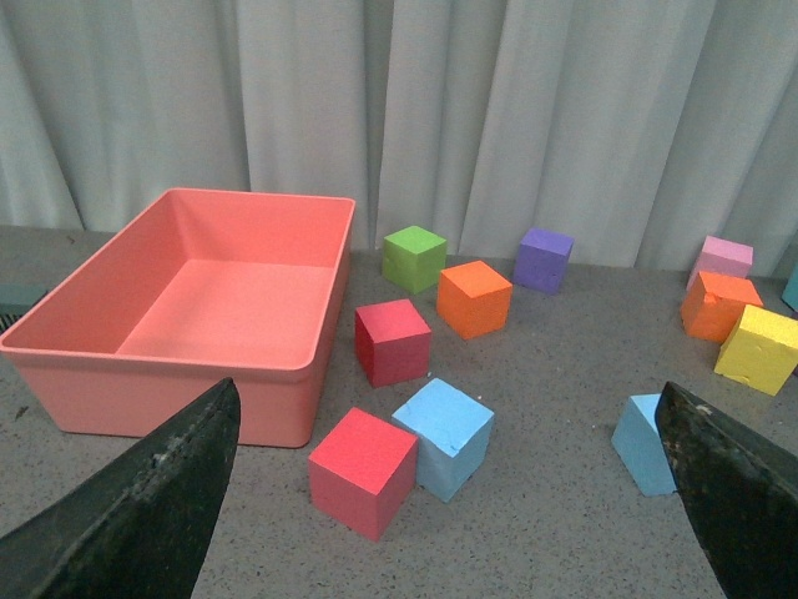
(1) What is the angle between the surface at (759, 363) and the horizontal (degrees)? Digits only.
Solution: 85
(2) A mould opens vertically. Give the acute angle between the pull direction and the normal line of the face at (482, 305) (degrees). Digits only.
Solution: 89
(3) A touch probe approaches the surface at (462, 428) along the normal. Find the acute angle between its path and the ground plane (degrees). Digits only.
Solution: 89
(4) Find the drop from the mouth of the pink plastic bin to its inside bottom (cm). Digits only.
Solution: 10.1
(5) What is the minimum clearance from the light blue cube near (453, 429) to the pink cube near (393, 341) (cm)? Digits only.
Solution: 6.6
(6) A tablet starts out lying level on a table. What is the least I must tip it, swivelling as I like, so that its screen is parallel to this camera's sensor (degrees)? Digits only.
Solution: 57
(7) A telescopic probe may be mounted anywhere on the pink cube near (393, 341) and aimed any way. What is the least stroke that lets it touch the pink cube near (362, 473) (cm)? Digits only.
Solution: 9.0
